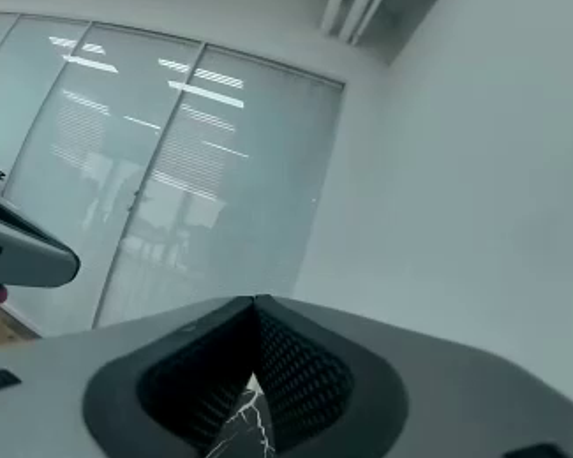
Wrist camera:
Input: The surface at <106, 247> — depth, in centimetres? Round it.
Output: Approx. 151cm.
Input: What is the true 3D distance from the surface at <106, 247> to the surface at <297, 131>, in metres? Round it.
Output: Approx. 1.46m.
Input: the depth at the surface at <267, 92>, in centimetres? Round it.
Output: Approx. 163cm.
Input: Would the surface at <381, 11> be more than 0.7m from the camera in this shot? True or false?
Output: True.
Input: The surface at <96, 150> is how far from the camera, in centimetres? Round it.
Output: Approx. 149cm.
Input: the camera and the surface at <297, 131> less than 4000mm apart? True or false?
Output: True.
